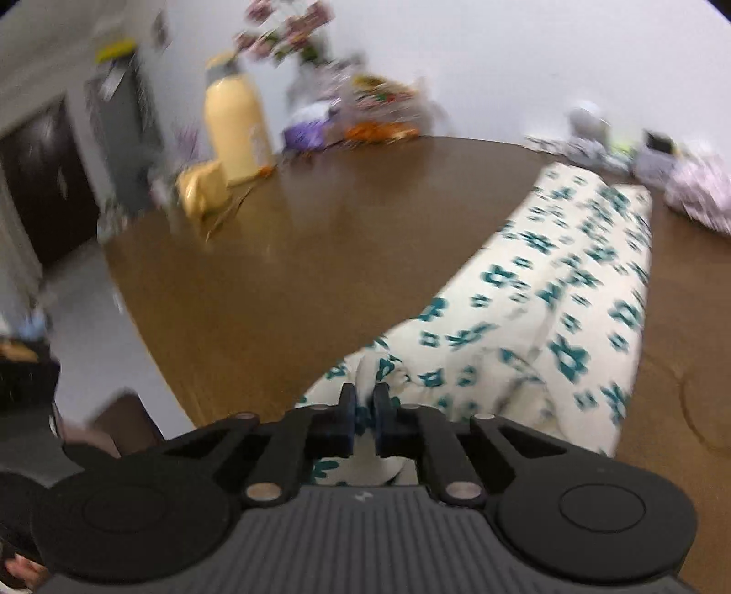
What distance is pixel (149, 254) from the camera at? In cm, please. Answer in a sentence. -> Looking through the camera, pixel (149, 254) is about 47.3 centimetres away.
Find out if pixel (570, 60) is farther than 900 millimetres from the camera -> No.
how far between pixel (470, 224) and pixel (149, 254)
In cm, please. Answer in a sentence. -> Measured in 3D, the distance from pixel (470, 224) to pixel (149, 254) is 48.6 centimetres.
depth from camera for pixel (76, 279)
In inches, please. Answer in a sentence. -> Pixel (76, 279) appears at a camera distance of 103.9 inches.
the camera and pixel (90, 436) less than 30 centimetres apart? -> No.
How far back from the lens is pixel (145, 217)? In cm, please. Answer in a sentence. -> The camera is separated from pixel (145, 217) by 67.8 centimetres.
